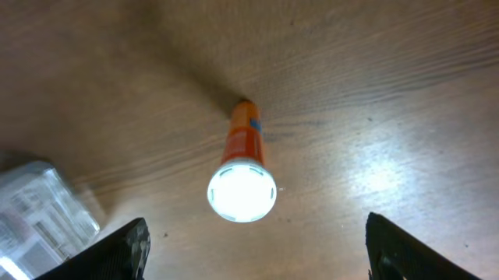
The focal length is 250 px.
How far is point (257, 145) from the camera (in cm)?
15.4
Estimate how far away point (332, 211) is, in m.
0.296
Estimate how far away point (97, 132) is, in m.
0.259
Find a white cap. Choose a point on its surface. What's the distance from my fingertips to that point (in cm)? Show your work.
Where the fingertips would meet: at (246, 231), depth ≈ 9.5 cm
White cap: at (242, 187), depth ≈ 12.4 cm
Ahead = object depth − fingertip depth = 12.4 − 9.5 = 2.9 cm
Right of the fingertips ≈ -0.2 cm
Down from the fingertips ≈ -1.1 cm
Distance = √(ahead² + right² + down²) = √(2.9² + (-0.2)² + (-1.1)²) = 3.1 cm
